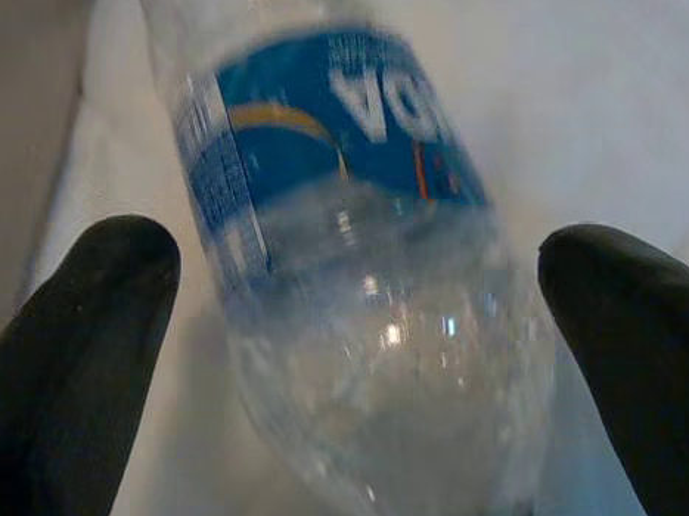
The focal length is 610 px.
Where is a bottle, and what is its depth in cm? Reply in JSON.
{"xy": [388, 330], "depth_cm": 9.5}
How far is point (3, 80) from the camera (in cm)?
15.0
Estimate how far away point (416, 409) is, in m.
0.10
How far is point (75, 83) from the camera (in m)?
0.17
